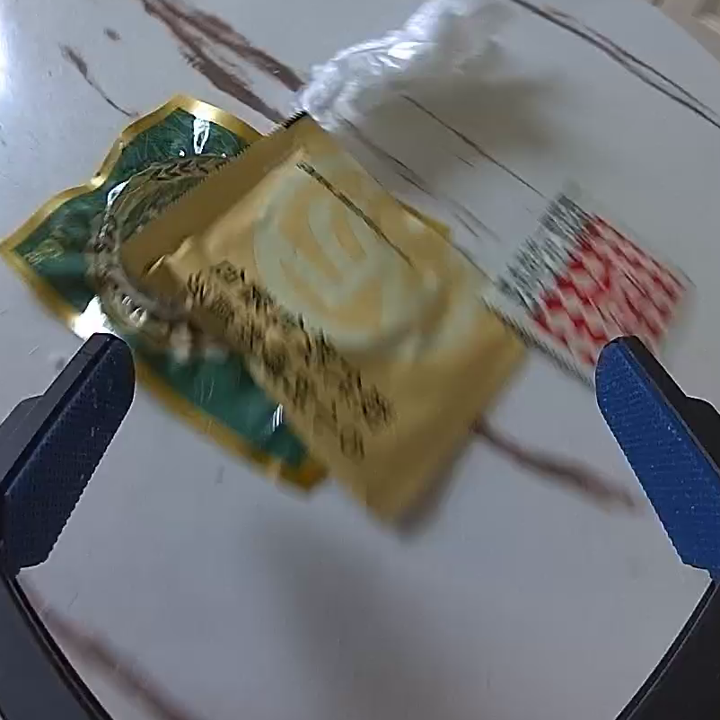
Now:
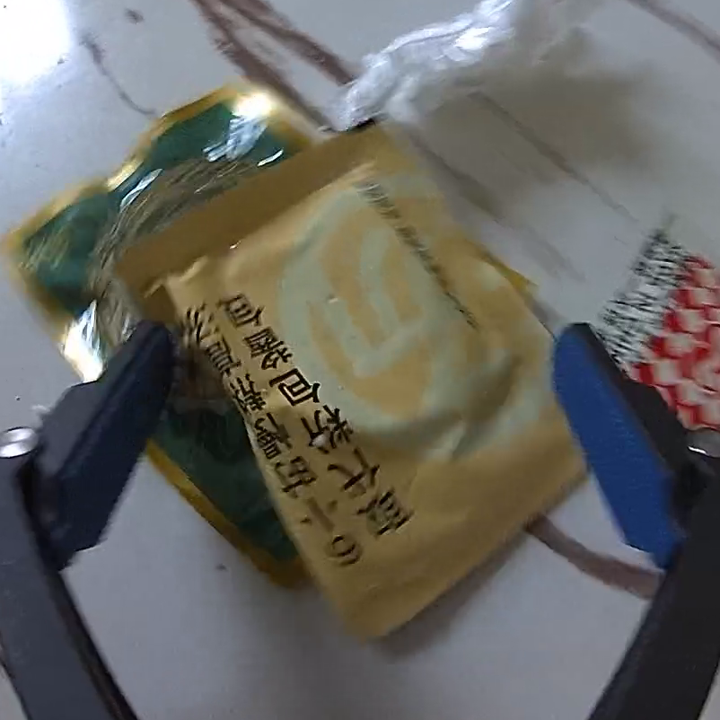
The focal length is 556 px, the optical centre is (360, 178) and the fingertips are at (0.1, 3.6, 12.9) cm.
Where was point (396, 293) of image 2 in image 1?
[345, 243]
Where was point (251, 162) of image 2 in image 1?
[216, 155]
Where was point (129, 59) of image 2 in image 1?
[111, 71]
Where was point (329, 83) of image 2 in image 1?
[284, 89]
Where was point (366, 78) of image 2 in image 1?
[317, 83]
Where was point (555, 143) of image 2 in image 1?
[472, 134]
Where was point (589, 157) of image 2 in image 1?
[502, 145]
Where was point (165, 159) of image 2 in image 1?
[139, 161]
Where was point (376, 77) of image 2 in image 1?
[326, 81]
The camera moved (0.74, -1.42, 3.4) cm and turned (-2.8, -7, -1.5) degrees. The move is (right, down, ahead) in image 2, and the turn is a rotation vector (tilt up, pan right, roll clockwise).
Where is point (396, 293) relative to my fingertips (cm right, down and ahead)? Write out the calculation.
In image 1: (345, 243)
Lens distortion: small
Without the rotation = (345, 243) rotated by (2.8, 7, 1.5) degrees = (412, 216)
Shift in y = 216 - 293 = -77 px
Pixels from centre = 216 - 178 = 38 px
Depth = (focal length * move down - pixels from centre * move ahead) / shift = (556 * (-1.42) - 38 * 3.4) / (-77) = (-789.52 - 129.2) / (-77) = -918.72 / (-77) = 11.9 cm
Right of the camera = (x - centre x) * depth / focal length = (396 - 360) * 11.9 / 556 = 0.8 cm
Down from the camera = (y - centre y) * depth / focal length = (293 - 178) * 11.9 / 556 = 2.5 cm
From the fingertips = (right, down, depth) - fingertips = (0.8, 2.5, 11.9) - (0.1, 3.6, 12.9) = (0.7, -1.1, -1.0) cm
Between the fingers? maybe
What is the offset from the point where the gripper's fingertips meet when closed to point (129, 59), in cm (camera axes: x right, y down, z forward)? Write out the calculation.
In image 1: (111, 71)
Lens distortion: too large to triangulate
Estimated depth: about 17.9 cm
Right of the camera: about -8.1 cm
Down from the camera: about -4.2 cm
From the fingertips = (right, down, depth) - fingertips = (-8.1, -4.2, 17.9) - (0.1, 3.6, 12.9) = (-8.2, -7.8, 5.0) cm
Between the fingers? no
